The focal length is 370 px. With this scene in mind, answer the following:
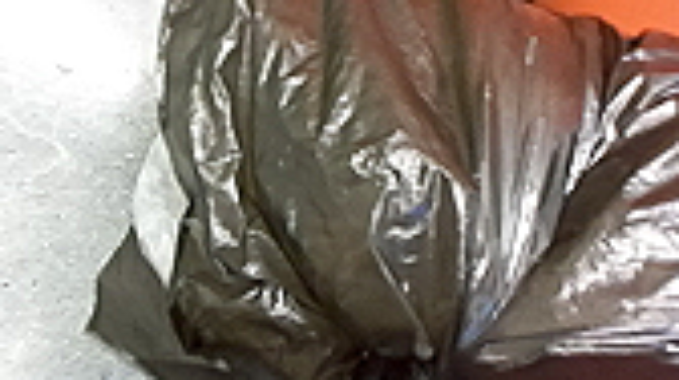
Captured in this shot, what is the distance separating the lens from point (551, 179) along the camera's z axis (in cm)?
13.0

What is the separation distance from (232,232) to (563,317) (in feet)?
0.397

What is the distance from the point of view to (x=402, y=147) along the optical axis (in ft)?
0.397

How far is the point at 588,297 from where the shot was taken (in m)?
0.124

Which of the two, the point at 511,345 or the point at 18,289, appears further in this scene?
the point at 18,289

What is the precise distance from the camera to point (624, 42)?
0.143 metres

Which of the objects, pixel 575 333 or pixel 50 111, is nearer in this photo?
pixel 575 333

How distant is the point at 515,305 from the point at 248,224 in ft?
0.329

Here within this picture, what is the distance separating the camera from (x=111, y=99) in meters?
0.260

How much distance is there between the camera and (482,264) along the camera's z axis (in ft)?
0.403

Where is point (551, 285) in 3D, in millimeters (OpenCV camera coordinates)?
(73, 33, 126)

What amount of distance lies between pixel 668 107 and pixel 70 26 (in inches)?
13.13

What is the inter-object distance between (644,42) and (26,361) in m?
0.374

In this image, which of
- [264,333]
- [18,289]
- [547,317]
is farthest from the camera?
[18,289]

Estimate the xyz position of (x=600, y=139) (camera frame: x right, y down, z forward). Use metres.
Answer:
(0.095, -0.018, 0.133)

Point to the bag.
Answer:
(305, 171)

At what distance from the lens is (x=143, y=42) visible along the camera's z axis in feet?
0.891

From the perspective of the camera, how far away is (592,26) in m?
0.144
